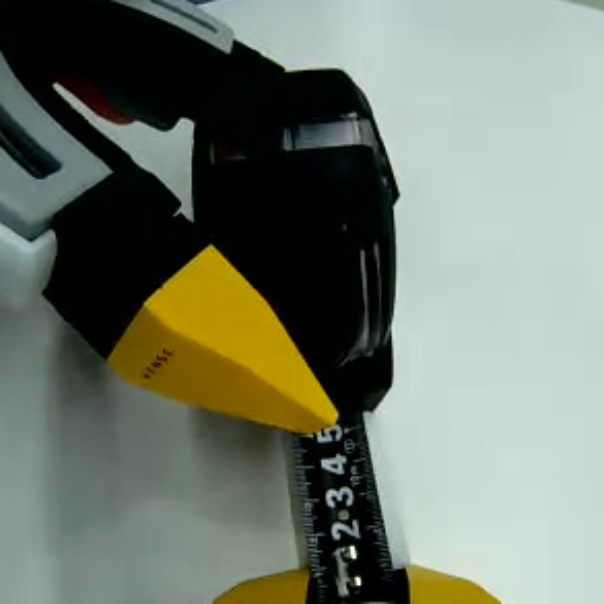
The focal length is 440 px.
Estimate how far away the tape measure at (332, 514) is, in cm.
12.4
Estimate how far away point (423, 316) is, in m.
0.16
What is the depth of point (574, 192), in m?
0.19
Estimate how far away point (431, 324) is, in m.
0.16
